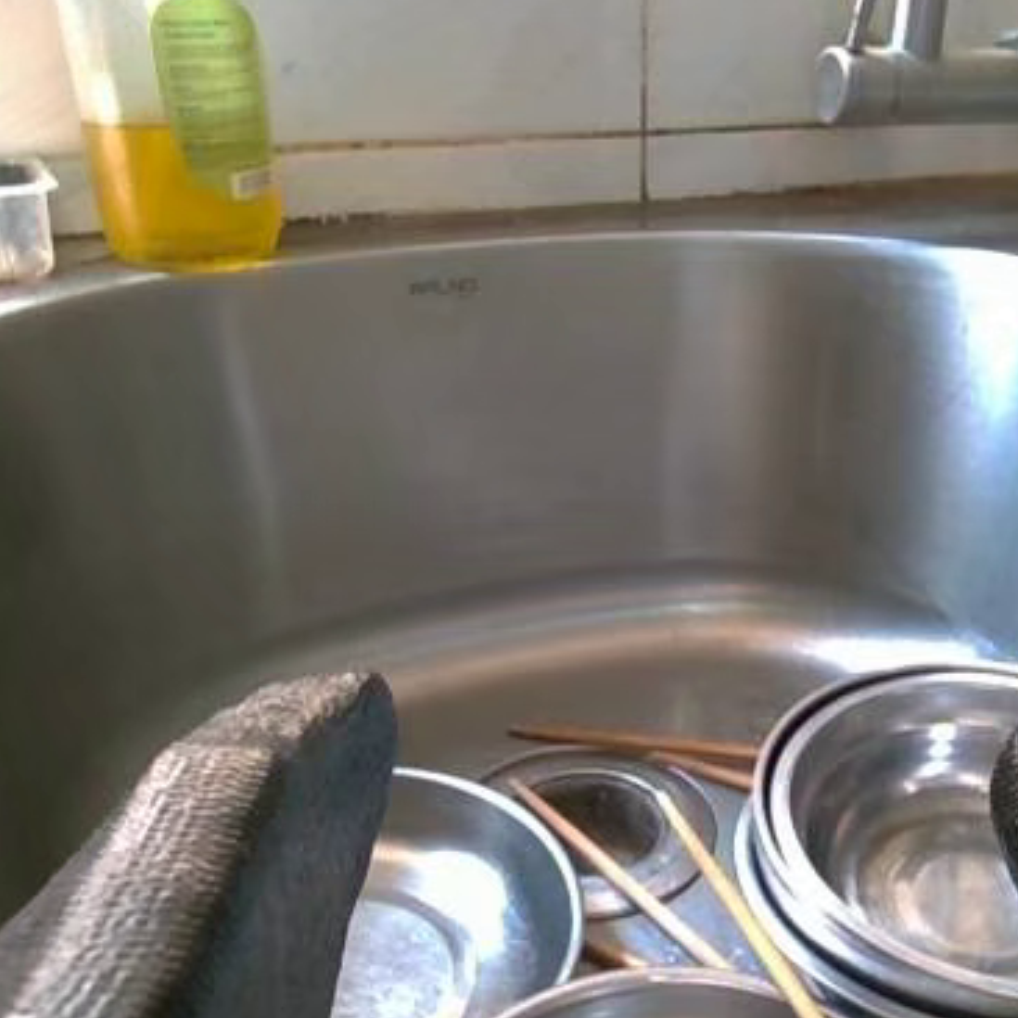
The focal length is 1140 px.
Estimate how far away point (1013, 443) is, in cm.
47.2
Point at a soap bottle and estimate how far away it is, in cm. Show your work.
Pixel: (159, 31)
Opposite edges: (85, 123), (266, 96)
Apparent size = sqrt((266 - 85)^2 + (123 - 96)^2) = 183 px
Physical size: about 6.7 cm
Distance from the camera = focal length * physical size / apparent size = 1140 * 6.7 / 183 = 41.7 cm
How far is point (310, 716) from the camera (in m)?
0.085
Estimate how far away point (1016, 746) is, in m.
0.102
